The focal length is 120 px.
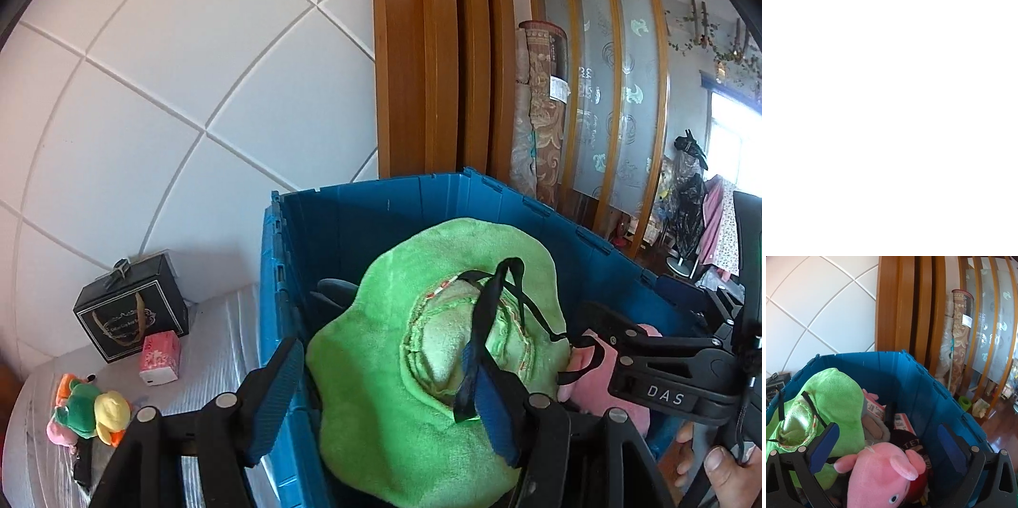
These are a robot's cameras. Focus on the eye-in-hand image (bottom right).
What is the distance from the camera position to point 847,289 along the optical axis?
483mm

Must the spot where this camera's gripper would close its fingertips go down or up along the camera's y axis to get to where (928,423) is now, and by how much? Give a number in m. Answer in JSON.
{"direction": "down", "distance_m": 0.062}

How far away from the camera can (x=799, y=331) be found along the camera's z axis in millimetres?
486

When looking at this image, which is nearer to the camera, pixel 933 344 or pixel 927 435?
pixel 927 435

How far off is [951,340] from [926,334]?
0.265m

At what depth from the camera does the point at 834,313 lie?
0.532m

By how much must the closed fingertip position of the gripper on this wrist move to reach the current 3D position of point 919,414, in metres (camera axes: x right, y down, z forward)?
(0.080, 0.049, 0.199)

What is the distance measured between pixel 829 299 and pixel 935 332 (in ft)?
2.243

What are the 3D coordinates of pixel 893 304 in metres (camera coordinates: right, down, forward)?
(0.008, -0.432, 0.562)

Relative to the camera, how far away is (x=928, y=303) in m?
0.596

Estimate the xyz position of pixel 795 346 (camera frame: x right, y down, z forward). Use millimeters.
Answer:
(-568, -221, 514)

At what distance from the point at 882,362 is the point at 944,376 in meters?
0.632

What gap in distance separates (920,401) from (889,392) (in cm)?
26.8

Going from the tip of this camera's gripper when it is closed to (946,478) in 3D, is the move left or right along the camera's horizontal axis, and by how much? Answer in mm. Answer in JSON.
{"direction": "right", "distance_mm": 119}

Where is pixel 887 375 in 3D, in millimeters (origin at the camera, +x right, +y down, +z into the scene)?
(-20, -30, 539)

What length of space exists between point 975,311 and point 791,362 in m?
1.482

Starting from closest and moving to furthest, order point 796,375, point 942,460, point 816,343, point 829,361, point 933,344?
point 942,460 → point 796,375 → point 829,361 → point 816,343 → point 933,344

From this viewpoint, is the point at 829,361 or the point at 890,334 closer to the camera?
the point at 829,361

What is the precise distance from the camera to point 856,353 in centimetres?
47.6

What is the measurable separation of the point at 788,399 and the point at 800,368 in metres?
0.508

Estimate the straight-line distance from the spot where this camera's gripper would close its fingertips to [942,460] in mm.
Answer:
187

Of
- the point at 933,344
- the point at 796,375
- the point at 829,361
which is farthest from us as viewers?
the point at 933,344

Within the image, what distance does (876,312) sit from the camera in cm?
57.5

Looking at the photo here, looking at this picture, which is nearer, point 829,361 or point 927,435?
point 927,435

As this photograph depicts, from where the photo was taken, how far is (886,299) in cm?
53.7

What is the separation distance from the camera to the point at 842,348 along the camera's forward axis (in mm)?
654

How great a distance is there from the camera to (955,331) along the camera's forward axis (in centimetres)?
77.9
